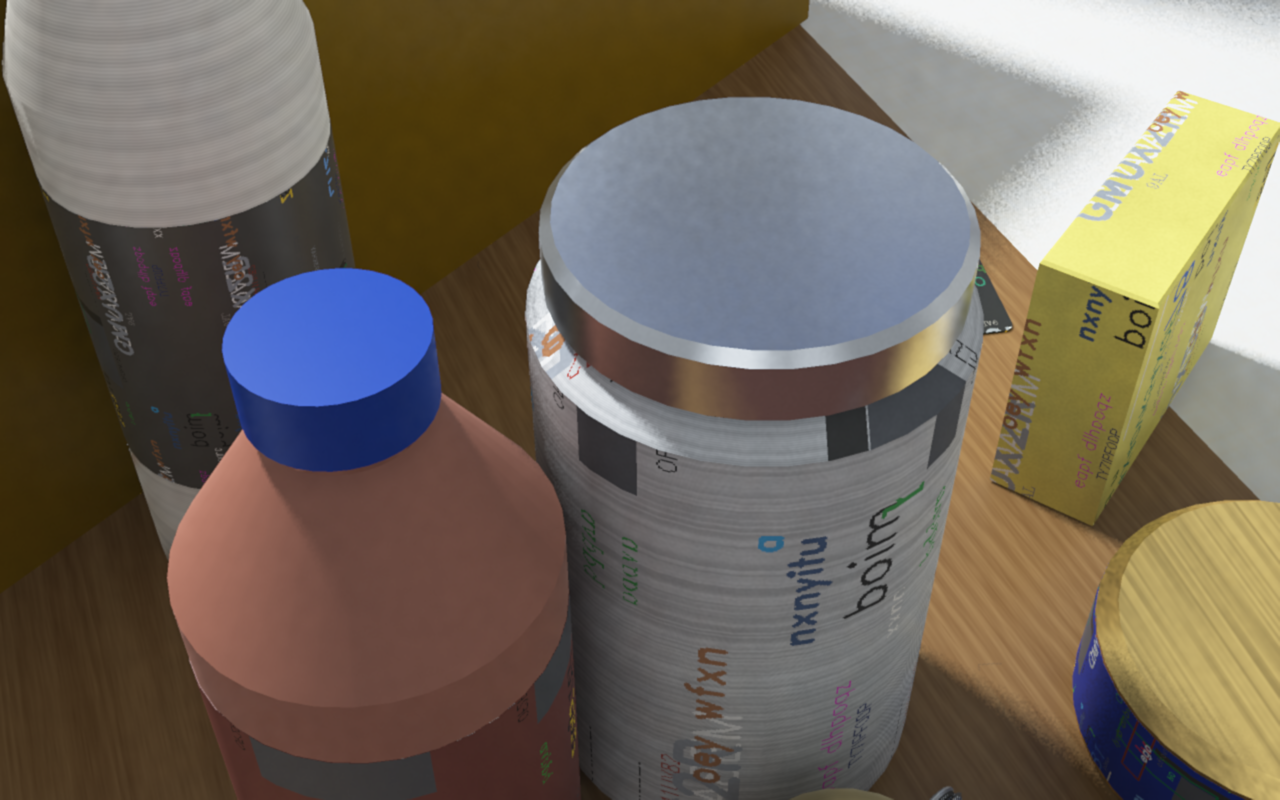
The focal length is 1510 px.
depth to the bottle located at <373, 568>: 0.223 m
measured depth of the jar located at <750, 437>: 0.240 m
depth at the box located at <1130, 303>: 0.342 m
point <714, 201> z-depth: 0.257 m
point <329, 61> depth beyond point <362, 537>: 0.164 m
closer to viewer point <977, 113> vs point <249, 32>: Point <249, 32>
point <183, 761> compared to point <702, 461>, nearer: Point <702, 461>
